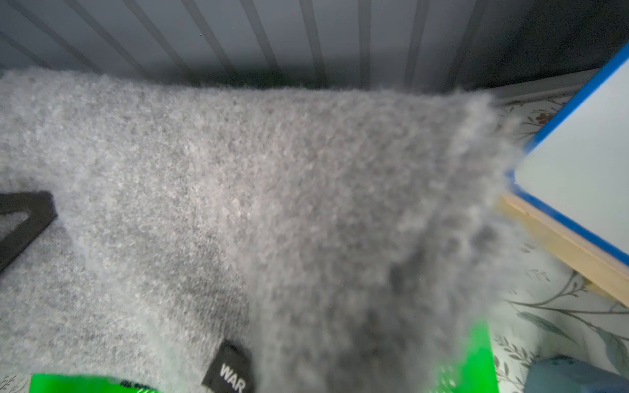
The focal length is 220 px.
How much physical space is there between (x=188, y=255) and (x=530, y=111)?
1.371ft

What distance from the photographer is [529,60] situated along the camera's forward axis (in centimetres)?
24.2

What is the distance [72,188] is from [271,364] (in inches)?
5.96

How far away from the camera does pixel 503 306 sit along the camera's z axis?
0.210 meters

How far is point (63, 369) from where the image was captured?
149 mm

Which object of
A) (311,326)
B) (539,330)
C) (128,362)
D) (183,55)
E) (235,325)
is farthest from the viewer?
(183,55)

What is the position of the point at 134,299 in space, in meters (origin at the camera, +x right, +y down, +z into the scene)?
(-0.100, 0.058, 0.128)

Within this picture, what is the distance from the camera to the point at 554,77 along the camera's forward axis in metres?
0.256

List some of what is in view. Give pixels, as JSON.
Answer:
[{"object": "small black label", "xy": [231, 370]}, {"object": "scarf", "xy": [238, 187]}]

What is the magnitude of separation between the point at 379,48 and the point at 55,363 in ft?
1.187

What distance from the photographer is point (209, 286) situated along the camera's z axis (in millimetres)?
116

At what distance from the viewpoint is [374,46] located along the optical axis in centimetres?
23.6

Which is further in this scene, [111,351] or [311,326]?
[111,351]

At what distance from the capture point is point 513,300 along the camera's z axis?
0.685 feet

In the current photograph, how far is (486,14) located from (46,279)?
15.45 inches

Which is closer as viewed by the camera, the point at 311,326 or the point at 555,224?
the point at 311,326

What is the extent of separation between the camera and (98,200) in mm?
130

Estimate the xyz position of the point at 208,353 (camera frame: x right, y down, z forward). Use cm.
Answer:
(-5.1, 7.8, 11.4)
